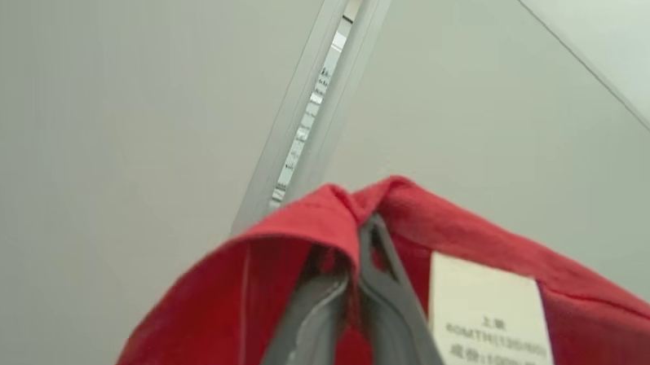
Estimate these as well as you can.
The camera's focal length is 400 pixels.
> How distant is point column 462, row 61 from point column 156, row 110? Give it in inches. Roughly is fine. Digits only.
16
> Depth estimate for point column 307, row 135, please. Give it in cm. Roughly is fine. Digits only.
49
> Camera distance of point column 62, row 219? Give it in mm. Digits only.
382
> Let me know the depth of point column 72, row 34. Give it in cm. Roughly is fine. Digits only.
38
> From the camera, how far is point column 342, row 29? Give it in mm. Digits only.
502
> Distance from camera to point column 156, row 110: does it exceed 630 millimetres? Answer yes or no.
no
